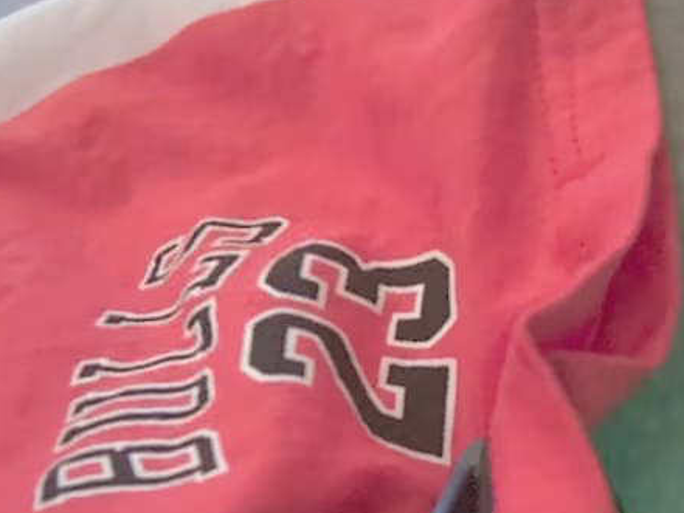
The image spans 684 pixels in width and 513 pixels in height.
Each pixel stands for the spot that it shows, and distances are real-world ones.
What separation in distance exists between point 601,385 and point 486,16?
0.224ft

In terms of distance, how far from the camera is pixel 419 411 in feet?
0.34

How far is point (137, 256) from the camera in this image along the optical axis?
14.6 centimetres

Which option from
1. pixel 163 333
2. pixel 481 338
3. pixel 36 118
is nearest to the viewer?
pixel 481 338

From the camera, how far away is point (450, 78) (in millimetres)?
130

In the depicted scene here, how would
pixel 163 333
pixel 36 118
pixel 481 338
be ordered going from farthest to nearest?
pixel 36 118
pixel 163 333
pixel 481 338

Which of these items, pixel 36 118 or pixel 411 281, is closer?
pixel 411 281

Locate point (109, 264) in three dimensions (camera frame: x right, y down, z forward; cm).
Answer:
(-4.0, 0.2, 14.9)

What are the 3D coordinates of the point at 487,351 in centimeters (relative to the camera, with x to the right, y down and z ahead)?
(2.0, 1.3, 10.4)

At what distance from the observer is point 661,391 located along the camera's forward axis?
0.10 metres

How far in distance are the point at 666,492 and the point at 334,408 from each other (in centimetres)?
4.5

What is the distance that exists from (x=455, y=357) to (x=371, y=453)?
0.060 feet

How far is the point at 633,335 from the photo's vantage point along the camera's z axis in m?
0.10

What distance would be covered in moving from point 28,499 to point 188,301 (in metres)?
0.04

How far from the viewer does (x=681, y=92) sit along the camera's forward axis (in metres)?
0.13

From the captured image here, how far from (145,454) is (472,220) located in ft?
0.19

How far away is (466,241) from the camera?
4.53 inches

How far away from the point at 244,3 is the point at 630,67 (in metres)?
0.08

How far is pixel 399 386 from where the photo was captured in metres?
0.11

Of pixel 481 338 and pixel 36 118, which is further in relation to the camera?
pixel 36 118

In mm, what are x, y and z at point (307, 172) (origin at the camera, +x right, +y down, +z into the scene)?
(-5, -14, 144)

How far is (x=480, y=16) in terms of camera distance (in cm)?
13.3
